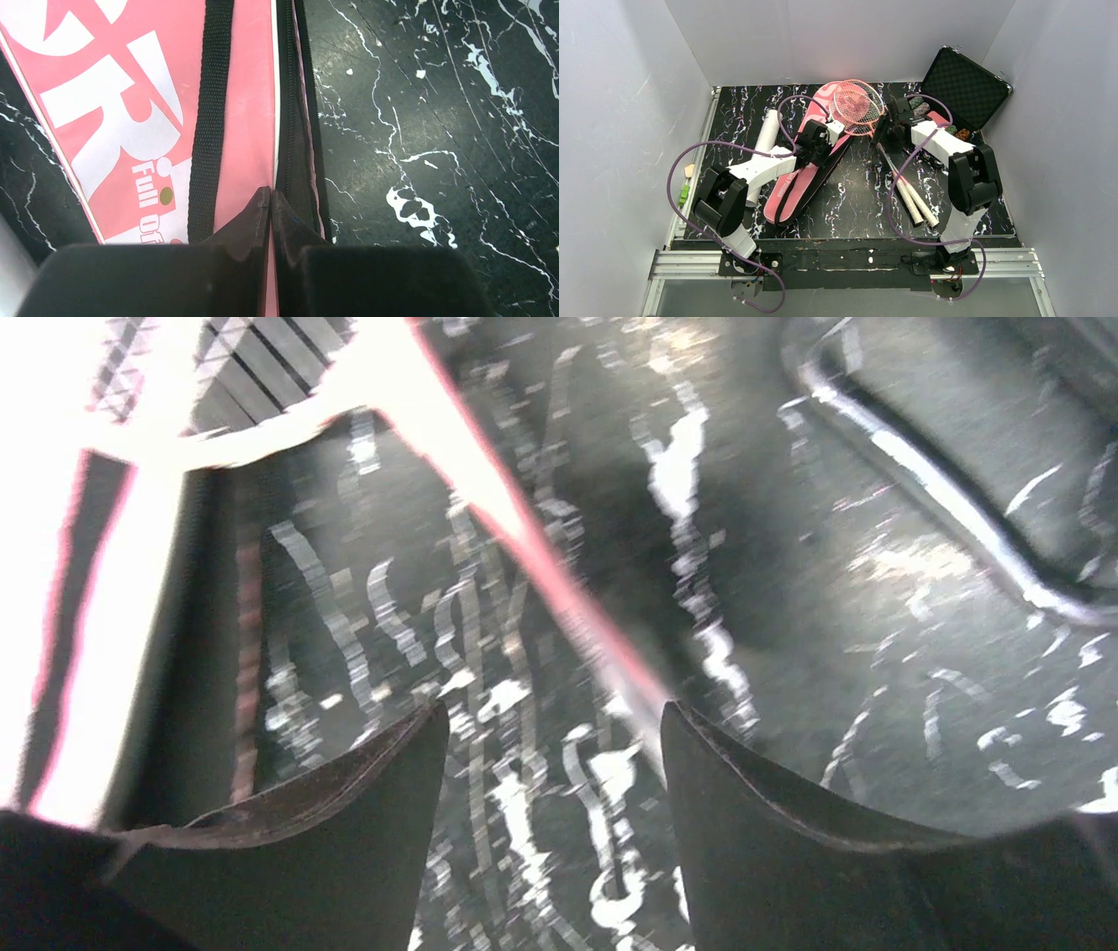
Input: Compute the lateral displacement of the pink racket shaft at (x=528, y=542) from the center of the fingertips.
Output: left: 0.3 in
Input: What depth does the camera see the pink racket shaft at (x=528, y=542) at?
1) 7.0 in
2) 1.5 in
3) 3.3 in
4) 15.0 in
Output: 1
